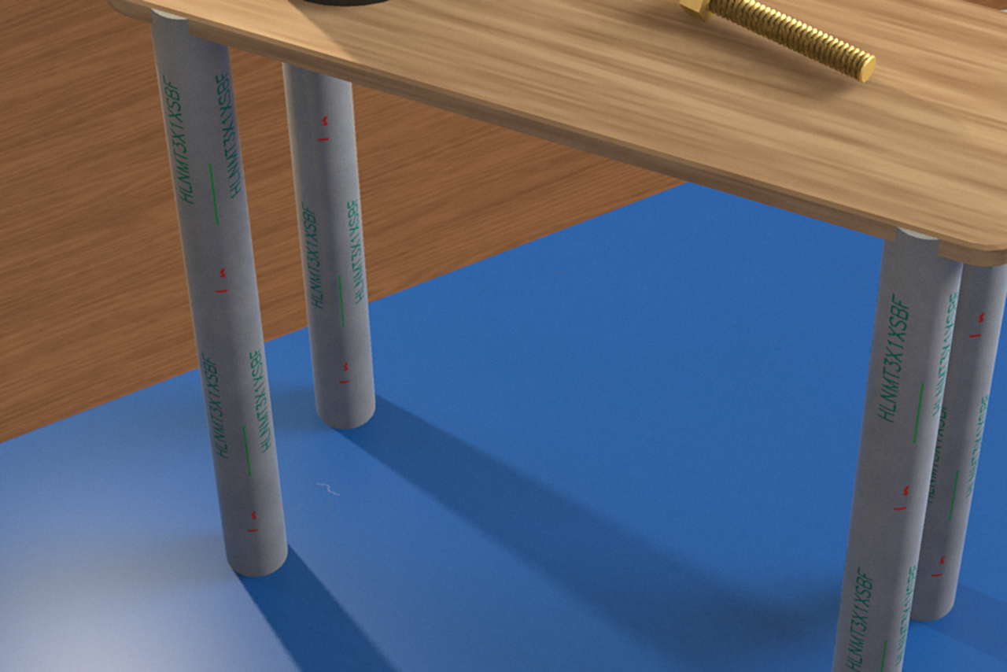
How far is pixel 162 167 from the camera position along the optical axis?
2338mm

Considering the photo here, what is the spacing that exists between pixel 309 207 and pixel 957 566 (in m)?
0.244

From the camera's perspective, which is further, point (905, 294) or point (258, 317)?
point (258, 317)

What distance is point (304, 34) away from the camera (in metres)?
0.792

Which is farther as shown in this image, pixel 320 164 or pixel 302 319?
pixel 302 319

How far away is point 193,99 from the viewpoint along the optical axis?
0.821 m

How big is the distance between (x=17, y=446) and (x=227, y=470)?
11.6 cm

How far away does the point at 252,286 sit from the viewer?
0.890m

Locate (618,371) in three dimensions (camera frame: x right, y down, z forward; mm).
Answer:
(42, 13, 1048)

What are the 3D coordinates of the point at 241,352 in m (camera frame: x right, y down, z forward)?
(-0.081, 0.005, 0.904)

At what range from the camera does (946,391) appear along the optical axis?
0.885 m

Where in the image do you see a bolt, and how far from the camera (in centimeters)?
(787, 34), 77.7 centimeters

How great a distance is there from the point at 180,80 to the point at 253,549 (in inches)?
8.52

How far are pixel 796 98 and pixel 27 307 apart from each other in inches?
60.37

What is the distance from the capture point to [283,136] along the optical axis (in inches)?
92.88

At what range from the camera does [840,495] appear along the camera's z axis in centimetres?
100.9

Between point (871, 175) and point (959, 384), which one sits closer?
point (871, 175)

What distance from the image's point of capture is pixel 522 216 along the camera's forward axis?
7.531 ft
